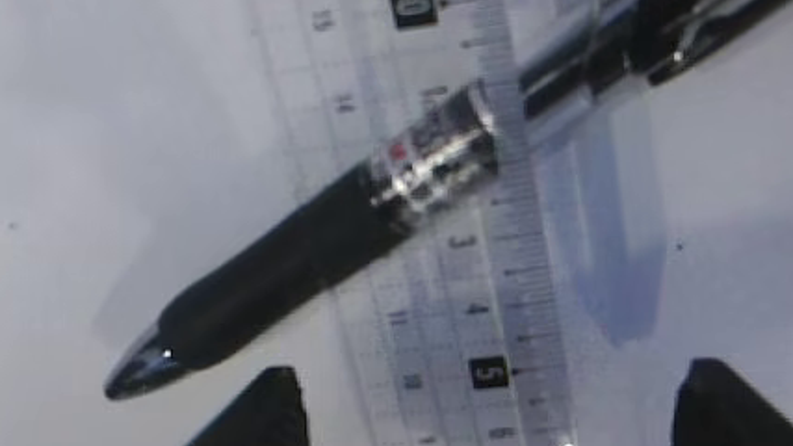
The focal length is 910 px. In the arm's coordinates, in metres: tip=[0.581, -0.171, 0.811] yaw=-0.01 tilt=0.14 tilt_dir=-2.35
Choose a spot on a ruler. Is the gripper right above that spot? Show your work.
Ruler: pixel (454, 337)
Spot straight below the gripper: (485, 376)
Offset right in the image ~ -0.004 m
Offset up in the image ~ 0.005 m
Image right, in the arm's axes = (cos(yaw), sin(yaw)) = (cos(-0.01), sin(-0.01)) = (1.000, -0.010)
Image up, in the arm's axes = (-sin(yaw), cos(yaw)) = (0.010, 1.000)
Move = offset right * image right + offset up * image up = -0.004 * (1.000, -0.010) + 0.005 * (0.010, 1.000) = (-0.004, 0.005) m
Target = tip + move = (0.581, -0.171) + (-0.004, 0.005) = (0.577, -0.166) m
Distance to move = sqrt((-0.004)**2 + 0.005**2) = 0.006 m
Lined up (within 0.02 m)? 0.006 < 0.02, so yes
